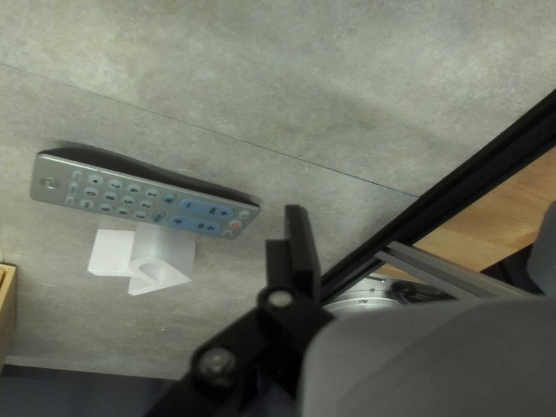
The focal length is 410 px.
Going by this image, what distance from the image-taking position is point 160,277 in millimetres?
349

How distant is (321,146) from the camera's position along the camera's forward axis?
284 mm

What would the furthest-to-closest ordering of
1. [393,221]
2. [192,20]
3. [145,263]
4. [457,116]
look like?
[393,221]
[145,263]
[457,116]
[192,20]

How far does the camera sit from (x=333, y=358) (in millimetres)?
77

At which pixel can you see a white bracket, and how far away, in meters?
(166, 251), 0.330 meters

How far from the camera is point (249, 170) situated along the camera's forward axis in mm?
301

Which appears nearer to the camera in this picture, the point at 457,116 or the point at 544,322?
the point at 544,322

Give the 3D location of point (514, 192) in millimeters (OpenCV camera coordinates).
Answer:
(188, -13, 336)

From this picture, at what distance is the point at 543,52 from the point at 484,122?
0.05 metres

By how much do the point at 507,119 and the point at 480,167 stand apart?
0.117 feet

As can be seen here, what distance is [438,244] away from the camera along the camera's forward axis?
1.303 ft

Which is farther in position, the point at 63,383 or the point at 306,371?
the point at 63,383

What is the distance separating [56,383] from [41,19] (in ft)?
2.54

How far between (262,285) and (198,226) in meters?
0.16

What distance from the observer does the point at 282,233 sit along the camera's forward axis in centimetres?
36.8

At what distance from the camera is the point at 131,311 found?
0.50 meters

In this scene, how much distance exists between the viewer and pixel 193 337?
0.58 meters

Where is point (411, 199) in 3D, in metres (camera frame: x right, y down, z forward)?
(0.107, -0.007, 0.336)
